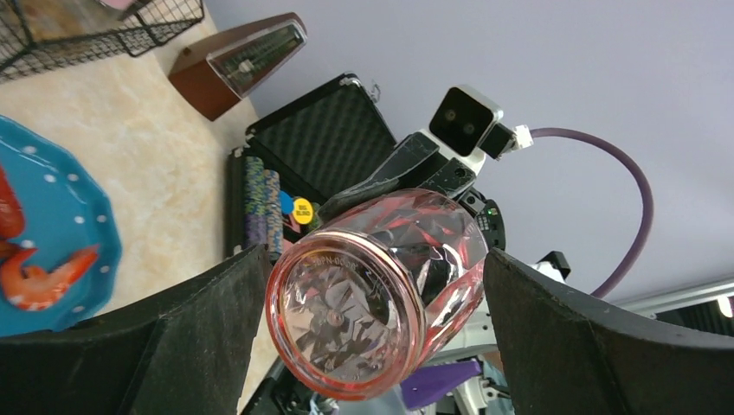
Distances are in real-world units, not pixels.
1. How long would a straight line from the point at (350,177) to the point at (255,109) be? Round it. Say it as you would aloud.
Twenty-seven centimetres
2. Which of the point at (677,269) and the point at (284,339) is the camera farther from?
The point at (677,269)
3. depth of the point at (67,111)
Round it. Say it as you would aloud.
Thirty-eight centimetres
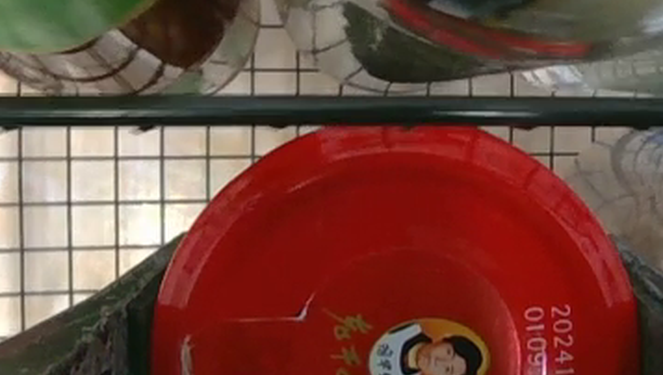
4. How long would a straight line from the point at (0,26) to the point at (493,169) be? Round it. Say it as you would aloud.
Six centimetres
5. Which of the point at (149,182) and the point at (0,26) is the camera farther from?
The point at (149,182)
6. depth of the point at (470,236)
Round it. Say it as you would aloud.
Ten centimetres
